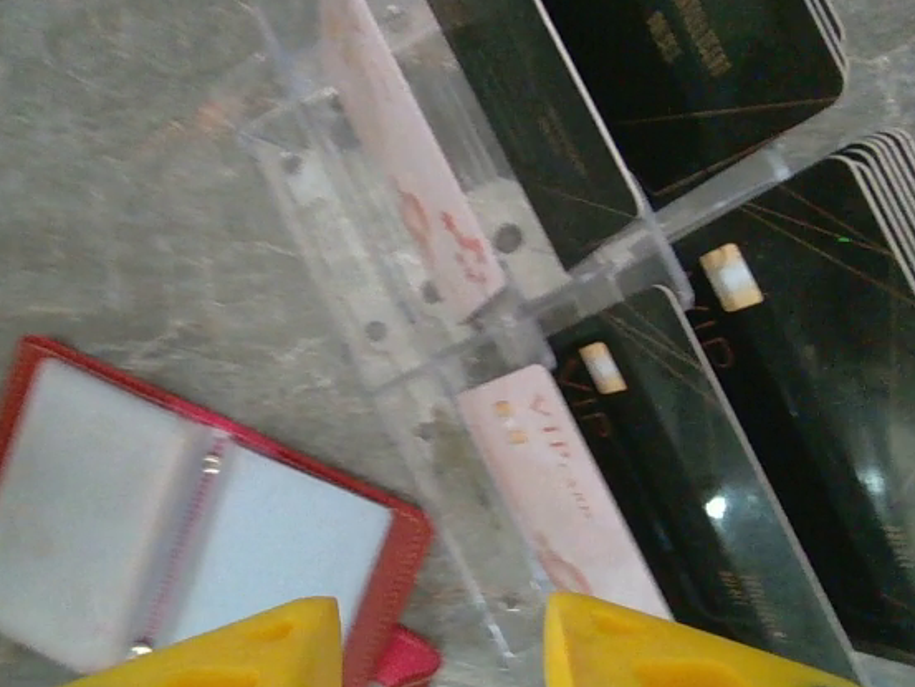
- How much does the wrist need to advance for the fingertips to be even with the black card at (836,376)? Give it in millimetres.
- 24 millimeters.
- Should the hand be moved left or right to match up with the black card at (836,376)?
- Right.
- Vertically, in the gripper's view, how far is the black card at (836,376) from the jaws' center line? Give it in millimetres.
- Up by 28 millimeters.
